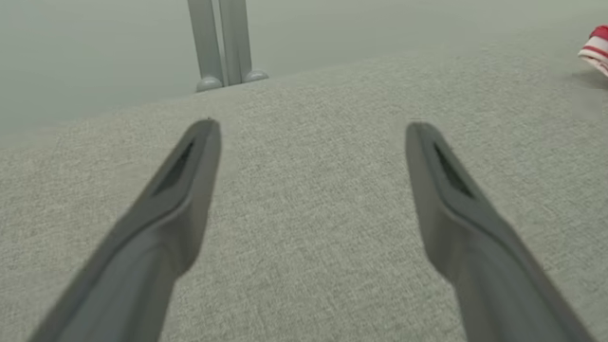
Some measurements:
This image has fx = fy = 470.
Depth of the point at [576, 220] from the viewer, in m? Reply in plain English. The depth at the point at [576, 220] is 0.223 metres.
Depth of the point at [603, 162] from the viewer, in m? Reply in plain English. The depth at the point at [603, 162] is 0.256 metres.
Depth of the point at [322, 47] from the viewer, in m? Reply in plain English. The depth at the point at [322, 47] is 0.712 metres.
Depth of the point at [263, 9] from the viewer, in m? Reply in plain English. The depth at the point at [263, 9] is 0.640 metres.
Depth of the point at [82, 56] from the viewer, in m? Reply in plain English. The depth at the point at [82, 56] is 0.593 metres.
